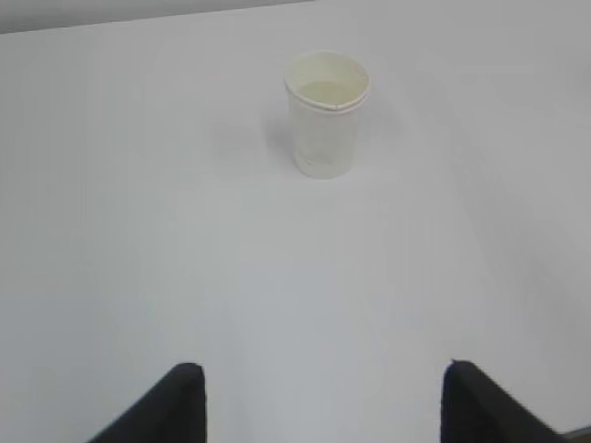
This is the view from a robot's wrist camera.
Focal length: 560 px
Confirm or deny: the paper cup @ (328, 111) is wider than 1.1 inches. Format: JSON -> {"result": true}
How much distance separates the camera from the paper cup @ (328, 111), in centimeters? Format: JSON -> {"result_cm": 43.7}
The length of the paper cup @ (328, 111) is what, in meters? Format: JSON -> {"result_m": 0.105}
